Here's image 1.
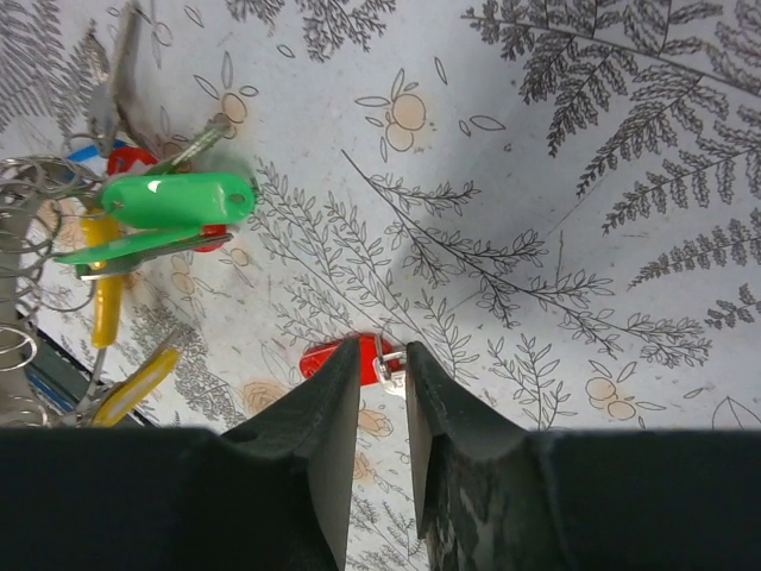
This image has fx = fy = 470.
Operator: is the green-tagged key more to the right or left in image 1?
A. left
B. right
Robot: A. left
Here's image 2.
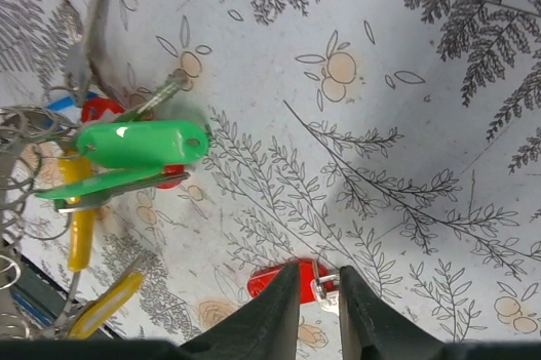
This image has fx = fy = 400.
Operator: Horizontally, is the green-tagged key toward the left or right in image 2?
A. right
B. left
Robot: B. left
